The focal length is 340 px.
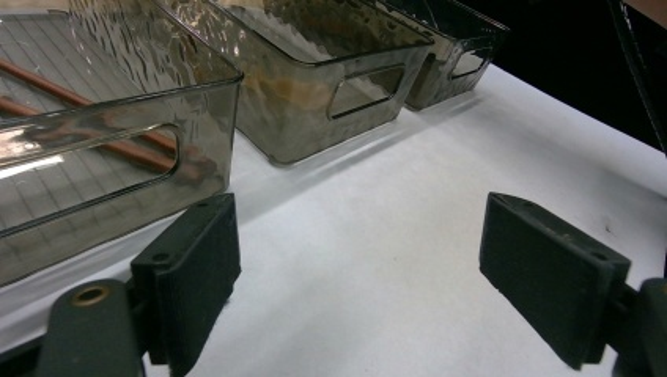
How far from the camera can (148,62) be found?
0.223 meters

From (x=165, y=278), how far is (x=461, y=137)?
32.6cm

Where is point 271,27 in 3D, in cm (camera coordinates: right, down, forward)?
(-7.3, -19.0, 40.0)

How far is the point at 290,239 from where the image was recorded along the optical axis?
0.194 m

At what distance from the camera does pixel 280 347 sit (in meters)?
0.151

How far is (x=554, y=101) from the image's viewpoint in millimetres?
501

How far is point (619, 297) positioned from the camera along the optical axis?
2.58 inches

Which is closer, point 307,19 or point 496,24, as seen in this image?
point 307,19

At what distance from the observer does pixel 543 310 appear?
0.256 ft

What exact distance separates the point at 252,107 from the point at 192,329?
0.176 m

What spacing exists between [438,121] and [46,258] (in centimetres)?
32.2

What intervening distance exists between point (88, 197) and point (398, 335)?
175 millimetres

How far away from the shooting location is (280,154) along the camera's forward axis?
0.227 metres

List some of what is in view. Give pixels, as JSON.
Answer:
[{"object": "sticks", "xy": [118, 145]}]

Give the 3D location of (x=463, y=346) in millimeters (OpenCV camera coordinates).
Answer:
(67, 81, 175)

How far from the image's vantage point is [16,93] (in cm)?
21.5

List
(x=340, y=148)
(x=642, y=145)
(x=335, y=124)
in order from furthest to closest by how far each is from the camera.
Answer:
(x=642, y=145) → (x=340, y=148) → (x=335, y=124)

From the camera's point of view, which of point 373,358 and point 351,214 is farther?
point 351,214
